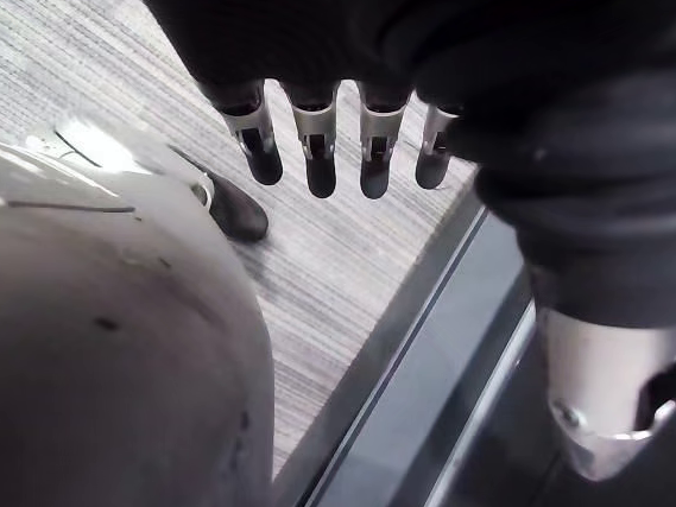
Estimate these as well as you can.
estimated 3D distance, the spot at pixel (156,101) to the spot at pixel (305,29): 56.0 cm
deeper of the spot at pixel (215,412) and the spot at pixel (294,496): the spot at pixel (294,496)
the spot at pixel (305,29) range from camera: 7.6 cm
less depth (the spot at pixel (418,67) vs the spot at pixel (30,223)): the spot at pixel (418,67)
